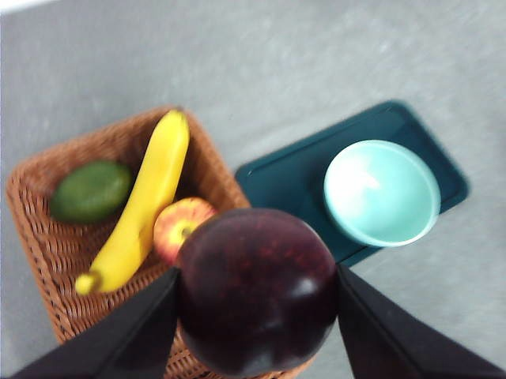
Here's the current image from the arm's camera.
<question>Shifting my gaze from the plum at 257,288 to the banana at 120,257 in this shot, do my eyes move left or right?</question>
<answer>Left</answer>
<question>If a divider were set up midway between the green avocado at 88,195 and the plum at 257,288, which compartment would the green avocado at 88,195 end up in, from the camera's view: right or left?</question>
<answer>Left</answer>
